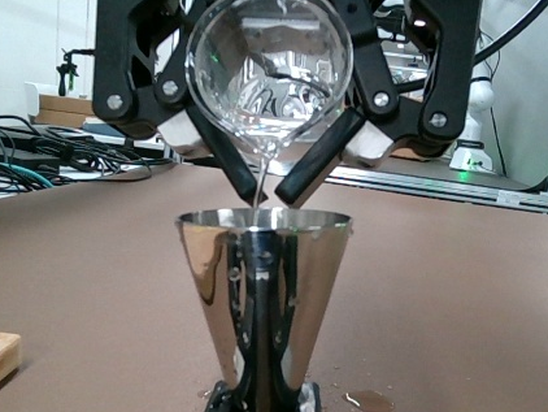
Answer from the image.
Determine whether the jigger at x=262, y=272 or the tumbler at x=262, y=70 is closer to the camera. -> The jigger.
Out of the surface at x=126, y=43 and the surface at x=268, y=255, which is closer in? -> The surface at x=268, y=255.
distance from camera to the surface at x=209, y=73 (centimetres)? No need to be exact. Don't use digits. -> Eighteen centimetres.
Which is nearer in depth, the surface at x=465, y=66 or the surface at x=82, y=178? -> The surface at x=465, y=66.
